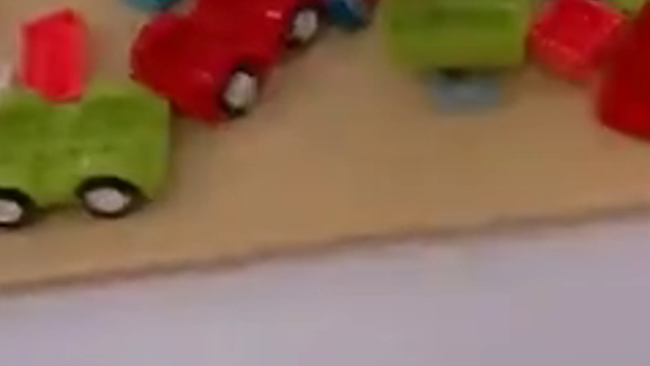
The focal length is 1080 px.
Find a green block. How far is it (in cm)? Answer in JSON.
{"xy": [457, 4], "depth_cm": 48.9}
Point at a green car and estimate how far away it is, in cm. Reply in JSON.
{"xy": [69, 148], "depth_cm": 48.4}
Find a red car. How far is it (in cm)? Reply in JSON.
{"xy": [230, 36], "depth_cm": 51.0}
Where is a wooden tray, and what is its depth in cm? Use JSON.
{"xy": [389, 200], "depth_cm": 46.3}
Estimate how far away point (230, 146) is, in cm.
49.9
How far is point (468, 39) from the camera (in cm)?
47.5
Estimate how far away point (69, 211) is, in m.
0.486
